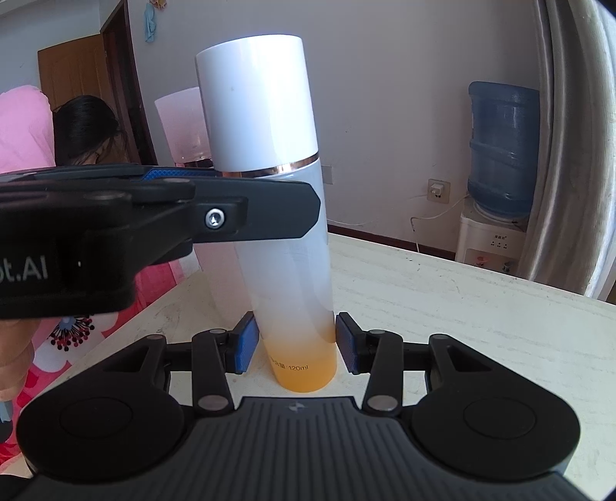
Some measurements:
depth of the surface at (361,205) (meters) ... 1.23
camera-to-surface at (415,298) distance (meters) ... 0.21
depth of the surface at (446,63) (meters) ... 0.70
depth at the surface at (372,48) (meters) ... 0.82
the surface at (108,351) depth from viewpoint (meters) ... 0.20
